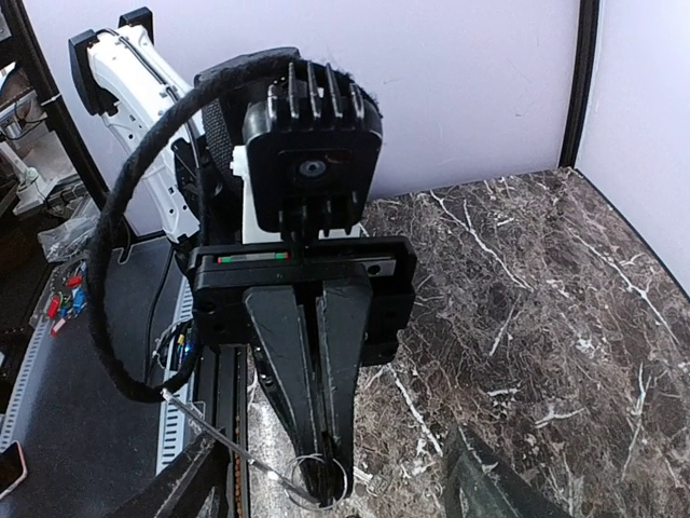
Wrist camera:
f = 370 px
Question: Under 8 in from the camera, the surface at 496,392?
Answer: No

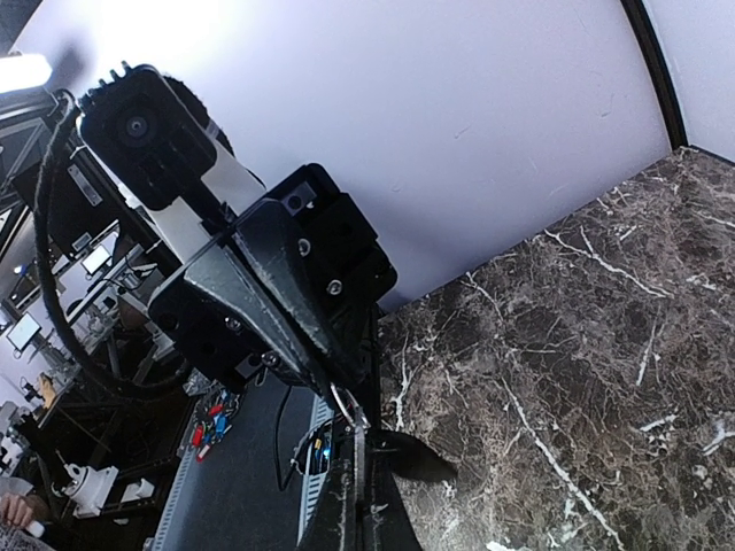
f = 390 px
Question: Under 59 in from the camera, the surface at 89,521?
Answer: Yes

